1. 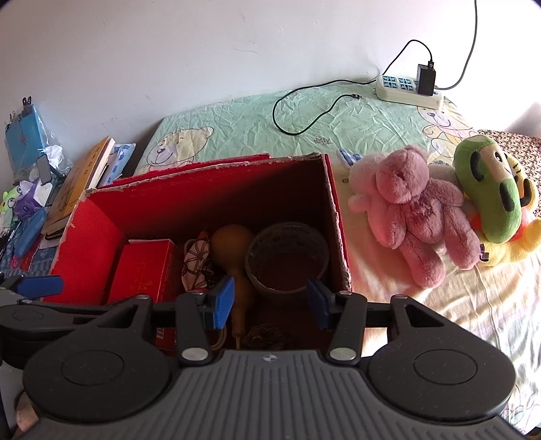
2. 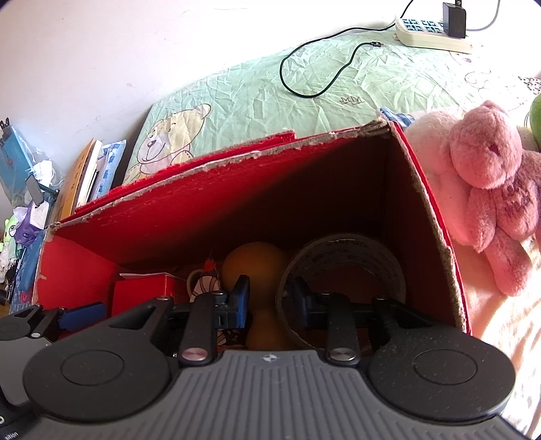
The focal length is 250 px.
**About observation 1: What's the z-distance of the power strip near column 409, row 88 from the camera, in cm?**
46.5cm

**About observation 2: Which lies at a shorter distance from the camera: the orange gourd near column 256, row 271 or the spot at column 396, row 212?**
The spot at column 396, row 212

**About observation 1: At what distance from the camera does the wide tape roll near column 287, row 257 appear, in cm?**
30.2cm

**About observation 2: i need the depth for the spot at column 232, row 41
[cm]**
41.7cm

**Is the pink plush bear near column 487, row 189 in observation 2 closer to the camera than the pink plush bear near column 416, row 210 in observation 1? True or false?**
True

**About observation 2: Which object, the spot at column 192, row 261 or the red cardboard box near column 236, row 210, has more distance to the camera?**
The spot at column 192, row 261

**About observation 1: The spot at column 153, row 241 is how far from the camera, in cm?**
29.3cm

